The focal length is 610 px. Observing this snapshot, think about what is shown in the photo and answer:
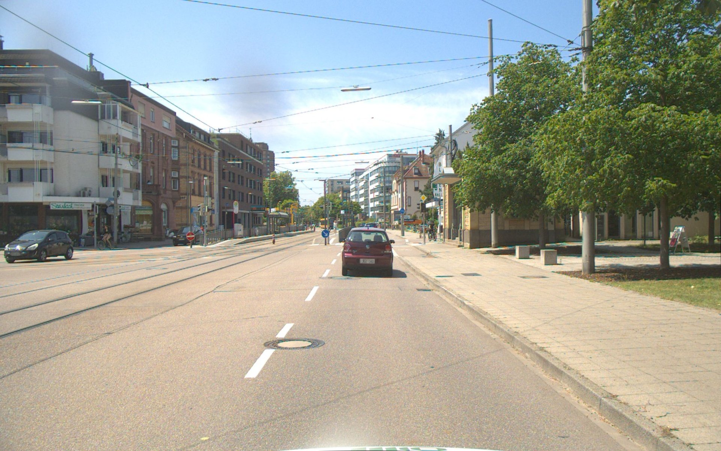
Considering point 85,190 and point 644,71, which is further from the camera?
point 85,190

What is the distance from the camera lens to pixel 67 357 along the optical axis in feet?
24.5

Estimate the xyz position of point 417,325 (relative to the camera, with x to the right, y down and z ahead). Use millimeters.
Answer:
(796, 1552, 9566)

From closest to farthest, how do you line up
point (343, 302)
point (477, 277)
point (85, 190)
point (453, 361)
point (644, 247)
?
point (453, 361), point (343, 302), point (477, 277), point (644, 247), point (85, 190)

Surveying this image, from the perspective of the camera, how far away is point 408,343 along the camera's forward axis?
8.00 meters

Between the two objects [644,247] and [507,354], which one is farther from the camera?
[644,247]

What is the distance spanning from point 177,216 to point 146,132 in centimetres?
1750

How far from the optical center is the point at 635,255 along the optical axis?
81.6 feet

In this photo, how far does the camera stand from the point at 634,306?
1017 cm

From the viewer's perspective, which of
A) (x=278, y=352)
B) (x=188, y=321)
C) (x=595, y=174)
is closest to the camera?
(x=278, y=352)

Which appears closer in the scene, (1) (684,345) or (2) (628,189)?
(1) (684,345)

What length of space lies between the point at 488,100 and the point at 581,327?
2202cm

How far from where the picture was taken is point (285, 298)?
1311 centimetres

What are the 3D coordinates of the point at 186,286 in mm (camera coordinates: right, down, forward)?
(-4840, 1650, 16351)

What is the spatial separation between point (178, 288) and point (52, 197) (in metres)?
35.4

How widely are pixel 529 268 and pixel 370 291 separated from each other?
24.3ft

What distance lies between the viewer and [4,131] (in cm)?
4697

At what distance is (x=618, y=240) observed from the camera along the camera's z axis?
34.6m

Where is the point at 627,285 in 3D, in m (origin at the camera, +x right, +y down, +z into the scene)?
(5.83, 1.34, 13.53)

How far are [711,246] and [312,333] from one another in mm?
26880

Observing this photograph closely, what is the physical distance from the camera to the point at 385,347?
776 cm

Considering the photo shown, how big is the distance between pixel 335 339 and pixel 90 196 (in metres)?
46.7

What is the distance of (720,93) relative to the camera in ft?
58.8
